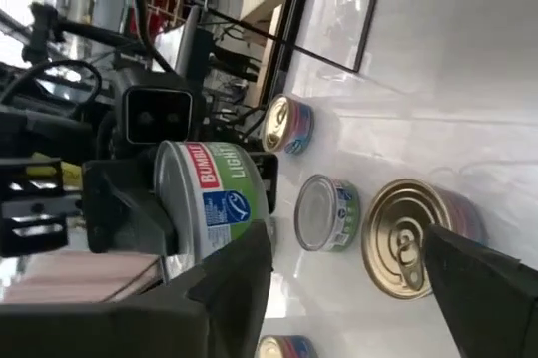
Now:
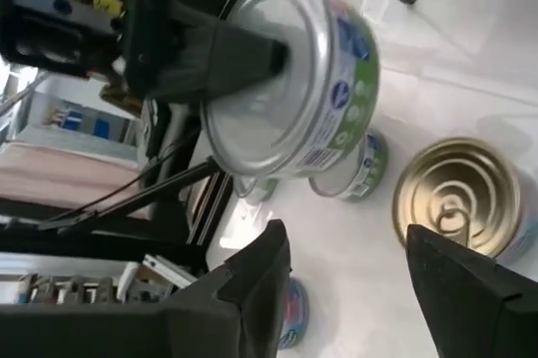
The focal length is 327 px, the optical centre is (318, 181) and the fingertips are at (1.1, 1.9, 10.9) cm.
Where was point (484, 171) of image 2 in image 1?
[424, 204]
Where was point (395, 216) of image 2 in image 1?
[366, 257]
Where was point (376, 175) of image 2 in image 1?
[353, 223]
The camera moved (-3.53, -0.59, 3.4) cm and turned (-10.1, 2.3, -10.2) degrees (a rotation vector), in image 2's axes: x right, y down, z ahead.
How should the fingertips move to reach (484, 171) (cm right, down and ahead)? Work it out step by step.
Same point in image 1: (424, 204)
Lens distortion: small
Without the rotation = (424, 204) rotated by (10.1, -2.3, 10.2) degrees = (409, 164)
Disparity in x = 409 - 484 = -75 px
Pixels from centre = 409 - 318 = 91 px
Depth = (focal length * move right - pixels from centre * move ahead) / disparity = (327 * (-3.53) - 91 * 3.4) / (-75) = (-1154.31 - 309.4) / (-75) = -1463.71 / (-75) = 19.5 cm
Right of the camera = (x - centre x) * depth / focal length = (484 - 318) * 19.5 / 327 = 9.9 cm
Down from the camera = (y - centre y) * depth / focal length = (171 - 181) * 19.5 / 327 = -0.6 cm
From the fingertips = (right, down, depth) - fingertips = (9.9, -0.6, 19.5) - (1.1, 1.9, 10.9) = (8.8, -2.5, 8.6) cm
Would closing now pinch that exact spot? no
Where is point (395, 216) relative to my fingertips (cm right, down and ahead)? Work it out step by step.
Same point in image 1: (366, 257)
Lens distortion: small
Without the rotation = (366, 257) rotated by (10.1, -2.3, 10.2) degrees = (343, 204)
Disparity in x = 343 - 395 = -52 px
Pixels from centre = 343 - 318 = 25 px
Depth = (focal length * move right - pixels from centre * move ahead) / disparity = (327 * (-3.53) - 25 * 3.4) / (-52) = (-1154.31 - 85) / (-52) = -1239.31 / (-52) = 23.8 cm
Right of the camera = (x - centre x) * depth / focal length = (395 - 318) * 23.8 / 327 = 5.6 cm
Down from the camera = (y - centre y) * depth / focal length = (216 - 181) * 23.8 / 327 = 2.5 cm
From the fingertips = (right, down, depth) - fingertips = (5.6, 2.5, 23.8) - (1.1, 1.9, 10.9) = (4.5, 0.6, 12.9) cm
Would closing now pinch that exact spot? no
